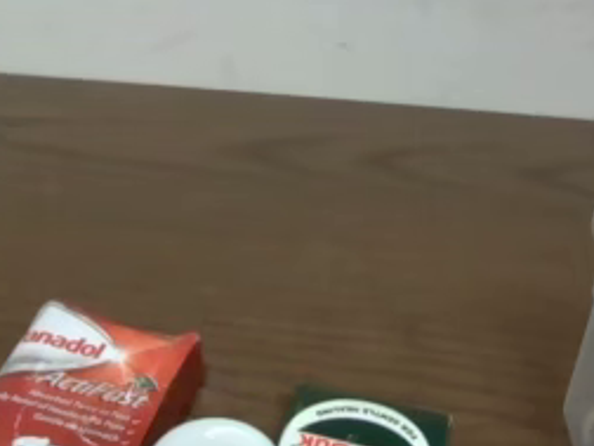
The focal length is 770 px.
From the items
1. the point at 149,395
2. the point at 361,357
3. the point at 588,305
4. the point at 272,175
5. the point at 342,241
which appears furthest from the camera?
the point at 272,175

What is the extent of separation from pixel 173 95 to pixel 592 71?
0.326 metres

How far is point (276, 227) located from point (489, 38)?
0.824ft

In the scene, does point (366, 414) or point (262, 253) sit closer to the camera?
point (366, 414)

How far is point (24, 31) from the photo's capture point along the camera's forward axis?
595 millimetres

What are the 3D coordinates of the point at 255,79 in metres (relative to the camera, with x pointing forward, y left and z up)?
(0.608, 0.032, 0.112)

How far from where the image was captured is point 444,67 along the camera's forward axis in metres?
0.596

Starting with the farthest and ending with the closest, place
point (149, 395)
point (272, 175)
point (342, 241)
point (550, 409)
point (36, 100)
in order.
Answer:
point (36, 100)
point (272, 175)
point (342, 241)
point (550, 409)
point (149, 395)

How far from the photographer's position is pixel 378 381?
1.131 ft

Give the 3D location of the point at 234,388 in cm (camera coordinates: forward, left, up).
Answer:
(33.6, 2.7, -7.3)

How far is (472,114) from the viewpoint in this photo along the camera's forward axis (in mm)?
612

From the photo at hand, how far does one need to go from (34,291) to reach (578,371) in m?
0.259

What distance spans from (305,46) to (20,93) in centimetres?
21.9

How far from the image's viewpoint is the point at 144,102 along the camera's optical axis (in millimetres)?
586

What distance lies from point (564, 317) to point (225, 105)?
311 mm

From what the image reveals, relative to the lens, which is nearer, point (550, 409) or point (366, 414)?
point (366, 414)

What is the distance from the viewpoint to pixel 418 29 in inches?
22.89

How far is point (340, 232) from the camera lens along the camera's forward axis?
1.473 feet

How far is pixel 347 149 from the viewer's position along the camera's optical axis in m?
0.544

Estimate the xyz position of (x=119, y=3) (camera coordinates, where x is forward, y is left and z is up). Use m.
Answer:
(0.581, 0.132, 0.163)

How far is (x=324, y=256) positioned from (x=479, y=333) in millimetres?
98

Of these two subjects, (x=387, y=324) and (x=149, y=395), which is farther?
(x=387, y=324)

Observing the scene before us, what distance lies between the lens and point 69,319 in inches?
12.17
